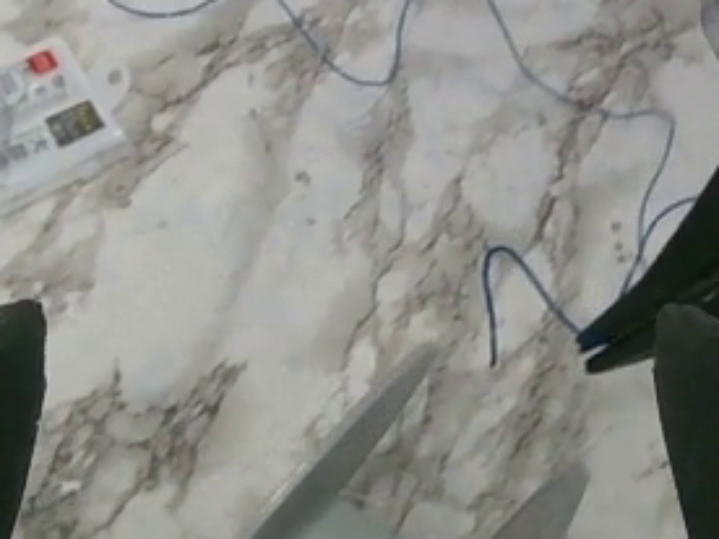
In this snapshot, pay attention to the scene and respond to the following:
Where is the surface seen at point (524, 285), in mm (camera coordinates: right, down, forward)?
(84, 8, 519)

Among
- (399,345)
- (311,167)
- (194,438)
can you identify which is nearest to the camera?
(194,438)

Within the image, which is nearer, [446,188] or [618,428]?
[618,428]

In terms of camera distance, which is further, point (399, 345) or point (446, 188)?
point (446, 188)

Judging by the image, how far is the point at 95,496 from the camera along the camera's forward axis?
0.45 m

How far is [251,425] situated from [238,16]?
23.1 centimetres

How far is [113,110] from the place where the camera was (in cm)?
52.7

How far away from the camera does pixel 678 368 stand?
5.41 inches

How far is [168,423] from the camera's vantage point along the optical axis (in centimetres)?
46.8

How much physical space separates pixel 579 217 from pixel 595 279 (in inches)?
1.43

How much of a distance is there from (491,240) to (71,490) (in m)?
0.23

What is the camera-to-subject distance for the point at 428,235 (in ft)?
1.72

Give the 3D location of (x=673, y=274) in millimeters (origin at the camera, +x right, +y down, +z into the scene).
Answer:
(84, 1, 270)

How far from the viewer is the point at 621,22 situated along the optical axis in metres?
0.60

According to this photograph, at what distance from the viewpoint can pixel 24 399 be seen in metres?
0.14

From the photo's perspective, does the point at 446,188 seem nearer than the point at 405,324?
No

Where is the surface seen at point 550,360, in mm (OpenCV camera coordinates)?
(94, 44, 504)

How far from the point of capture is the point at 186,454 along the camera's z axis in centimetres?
46.4

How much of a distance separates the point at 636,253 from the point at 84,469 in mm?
293

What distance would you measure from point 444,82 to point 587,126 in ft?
0.28

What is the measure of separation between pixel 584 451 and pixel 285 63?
256mm

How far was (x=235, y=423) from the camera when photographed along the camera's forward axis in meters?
0.47

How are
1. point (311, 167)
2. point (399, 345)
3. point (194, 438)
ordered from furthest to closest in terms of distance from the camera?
point (311, 167)
point (399, 345)
point (194, 438)
